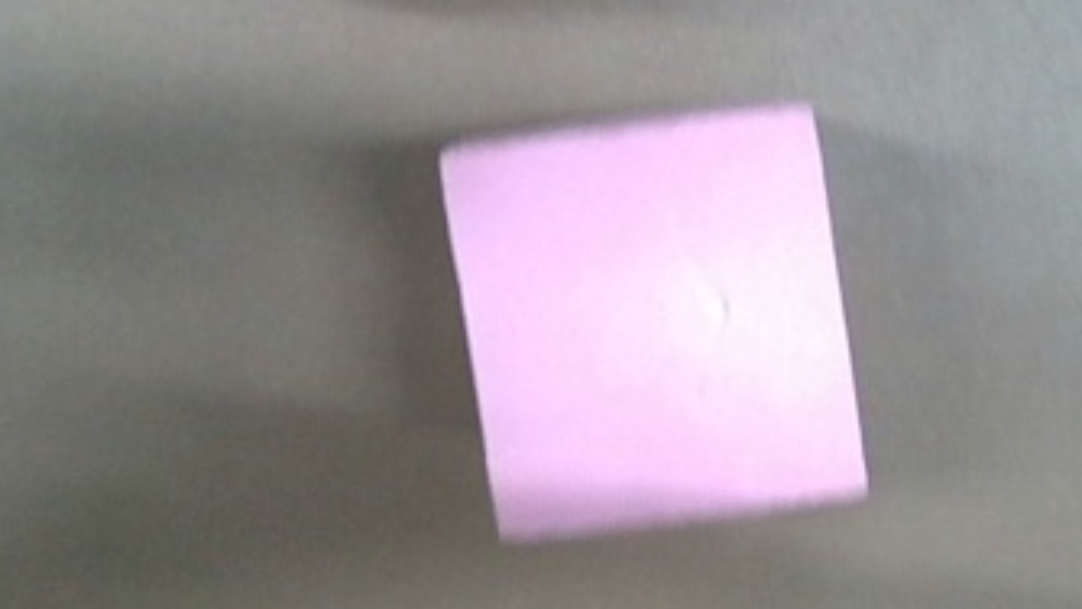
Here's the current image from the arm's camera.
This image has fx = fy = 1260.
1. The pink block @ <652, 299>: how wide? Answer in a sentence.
From the image, the width of the pink block @ <652, 299> is estimated at 5.9 cm.
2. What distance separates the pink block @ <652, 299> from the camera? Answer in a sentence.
From the viewpoint of this photo, the pink block @ <652, 299> is 20.0 cm away.
